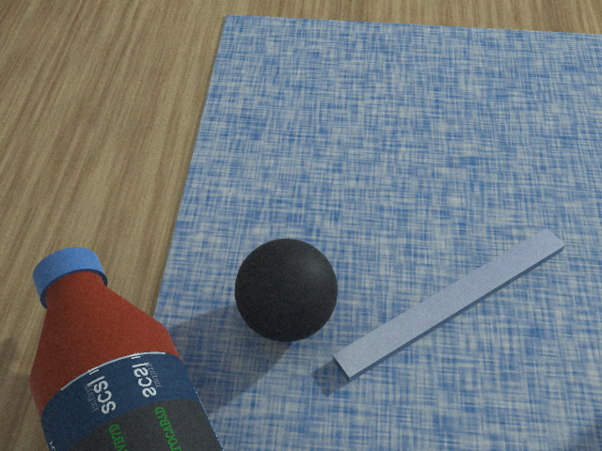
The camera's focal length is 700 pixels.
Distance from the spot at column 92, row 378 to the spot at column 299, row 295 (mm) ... 90
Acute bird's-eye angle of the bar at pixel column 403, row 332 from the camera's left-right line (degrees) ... 33
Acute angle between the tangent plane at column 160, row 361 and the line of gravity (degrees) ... 44
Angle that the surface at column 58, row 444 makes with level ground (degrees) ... 54
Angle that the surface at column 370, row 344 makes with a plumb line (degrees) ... 90
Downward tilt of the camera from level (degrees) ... 54
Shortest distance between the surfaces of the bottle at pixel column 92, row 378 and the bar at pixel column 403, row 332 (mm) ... 67
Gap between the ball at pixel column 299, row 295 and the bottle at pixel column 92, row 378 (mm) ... 33
